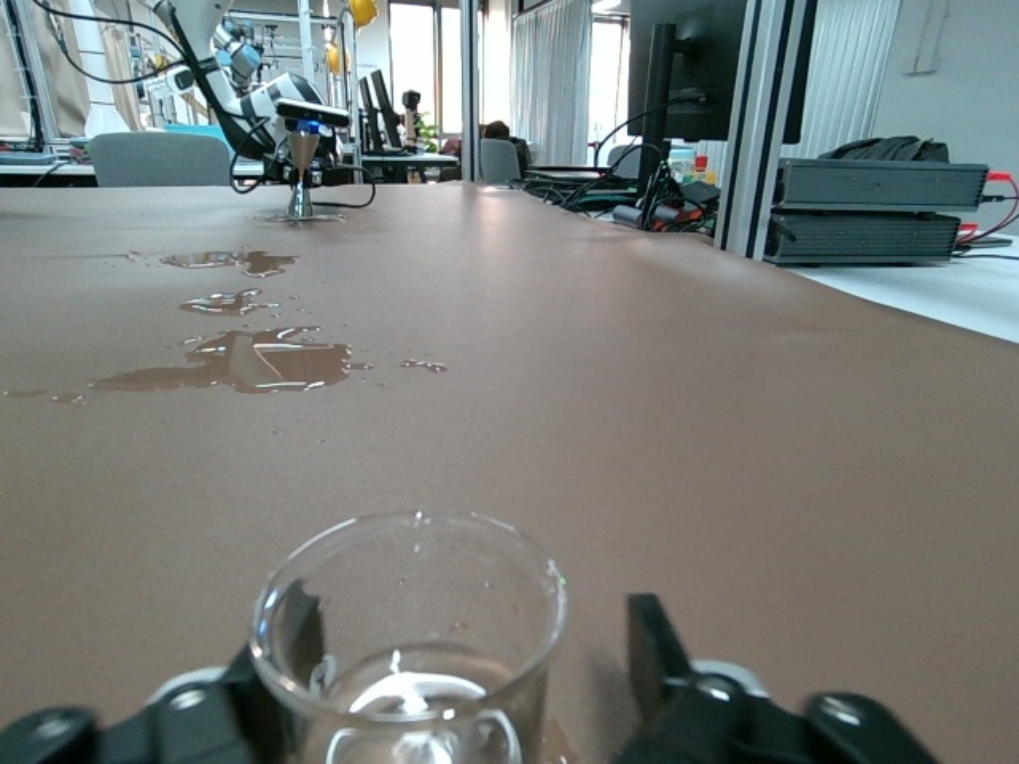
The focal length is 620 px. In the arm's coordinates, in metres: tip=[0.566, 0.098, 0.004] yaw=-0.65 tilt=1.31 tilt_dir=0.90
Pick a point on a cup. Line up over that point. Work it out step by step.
Cup: at (408, 629)
Going straight down, the gripper lands at: (472, 655)
Gap right in the image ≈ -0.018 m
Gap up in the image ≈ 0.005 m
Image right, in the arm's axes = (cos(yaw), sin(yaw)) = (cos(-0.65), sin(-0.65)) = (0.796, -0.605)
Image up, in the arm's axes = (-sin(yaw), cos(yaw)) = (0.605, 0.796)
Move = gap right × image right + gap up × image up = -0.018 × (0.796, -0.605) + 0.005 × (0.605, 0.796) = (-0.011, 0.015) m
Goal = tip + move = (0.566, 0.098) + (-0.011, 0.015) = (0.555, 0.113) m
Distance to move = √((-0.011)² + 0.015²) = 0.019 m
Lined up to begin with (within 0.02 m)? 0.019 < 0.02, so yes
